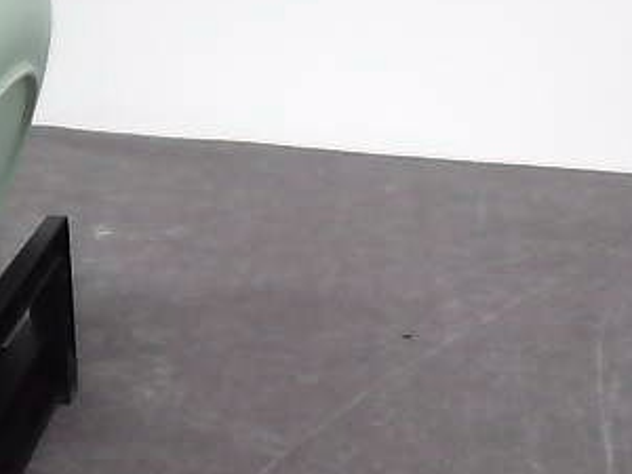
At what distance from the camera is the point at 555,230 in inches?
23.75

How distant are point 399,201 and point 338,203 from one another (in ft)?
0.140

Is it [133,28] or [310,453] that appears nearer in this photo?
[310,453]

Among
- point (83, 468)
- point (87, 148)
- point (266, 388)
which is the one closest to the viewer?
point (83, 468)

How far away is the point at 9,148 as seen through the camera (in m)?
0.332

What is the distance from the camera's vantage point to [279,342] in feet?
1.458

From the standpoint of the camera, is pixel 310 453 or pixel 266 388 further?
pixel 266 388

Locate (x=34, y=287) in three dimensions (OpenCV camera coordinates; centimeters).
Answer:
(-9.8, 1.8, 33.0)

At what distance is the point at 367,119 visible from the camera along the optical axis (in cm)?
71.8

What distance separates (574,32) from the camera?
2.280 feet

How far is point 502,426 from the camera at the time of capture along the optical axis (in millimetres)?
394

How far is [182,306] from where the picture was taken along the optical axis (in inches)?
18.53

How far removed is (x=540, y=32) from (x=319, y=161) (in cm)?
17.9

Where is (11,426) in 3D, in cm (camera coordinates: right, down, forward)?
(-10.4, 6.5, 32.0)

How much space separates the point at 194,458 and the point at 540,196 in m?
0.380

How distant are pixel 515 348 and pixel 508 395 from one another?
43 millimetres

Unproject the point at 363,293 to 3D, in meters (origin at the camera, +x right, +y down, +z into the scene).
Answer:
(0.025, 0.030, 0.501)

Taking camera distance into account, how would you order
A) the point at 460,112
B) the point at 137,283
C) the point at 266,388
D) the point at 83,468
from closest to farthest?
the point at 83,468 → the point at 266,388 → the point at 137,283 → the point at 460,112

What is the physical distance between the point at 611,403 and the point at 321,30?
1.233 feet

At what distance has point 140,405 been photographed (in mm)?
385

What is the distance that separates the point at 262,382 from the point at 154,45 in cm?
36.3

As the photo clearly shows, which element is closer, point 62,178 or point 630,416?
point 630,416

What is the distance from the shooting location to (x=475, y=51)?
70.0 cm
